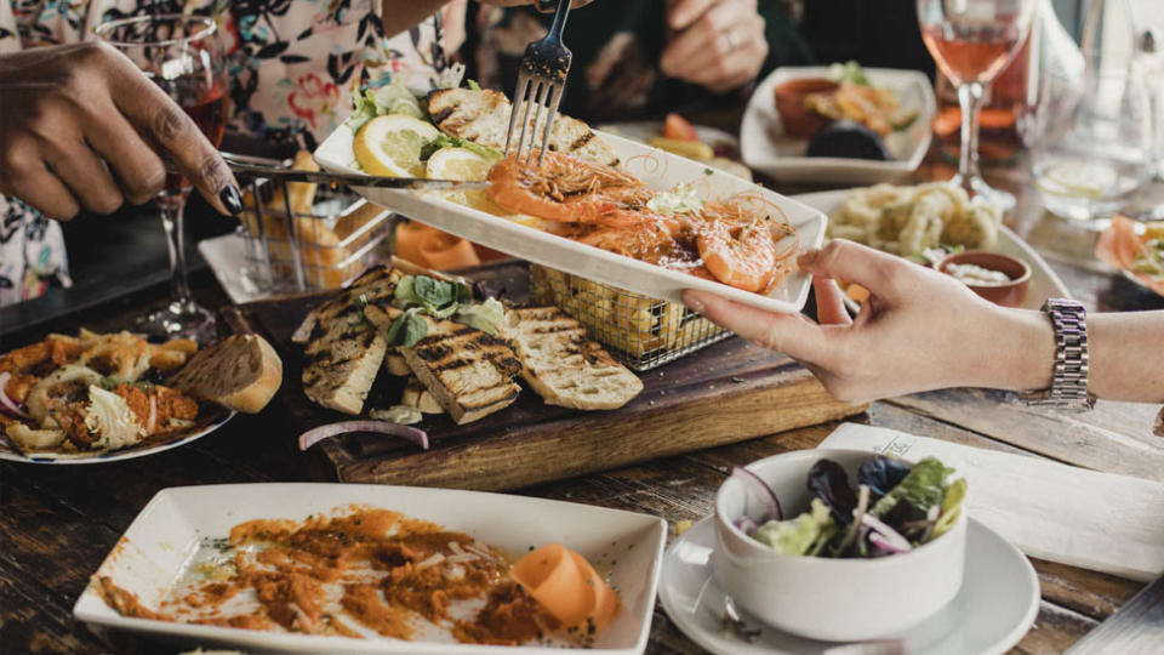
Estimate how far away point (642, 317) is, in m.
1.263
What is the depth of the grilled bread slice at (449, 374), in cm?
119.7
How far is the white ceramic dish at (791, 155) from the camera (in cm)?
178.3
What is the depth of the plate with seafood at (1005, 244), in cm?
148.5
